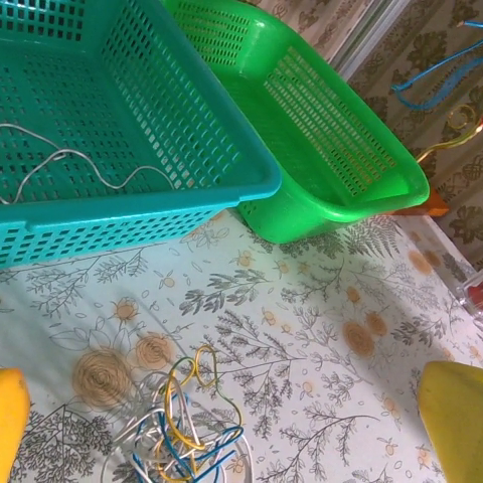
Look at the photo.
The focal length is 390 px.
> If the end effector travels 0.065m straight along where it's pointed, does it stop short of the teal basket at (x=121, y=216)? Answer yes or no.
Yes.
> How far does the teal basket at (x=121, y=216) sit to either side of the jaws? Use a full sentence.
The lateral move that lines the hand up with the teal basket at (x=121, y=216) is 2.1in to the left.
